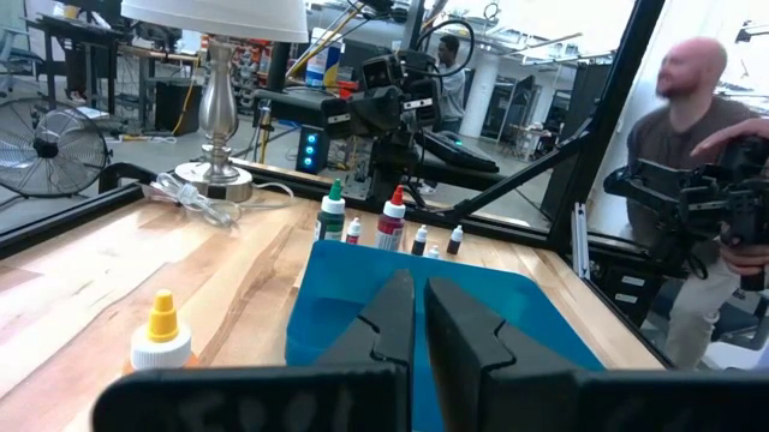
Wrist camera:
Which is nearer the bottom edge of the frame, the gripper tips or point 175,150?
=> the gripper tips
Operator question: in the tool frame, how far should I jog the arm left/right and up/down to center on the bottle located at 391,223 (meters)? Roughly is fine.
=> left: 0.01 meters / down: 0.12 meters
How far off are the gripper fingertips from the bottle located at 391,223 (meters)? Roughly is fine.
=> 0.38 meters
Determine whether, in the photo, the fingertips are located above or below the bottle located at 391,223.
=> below
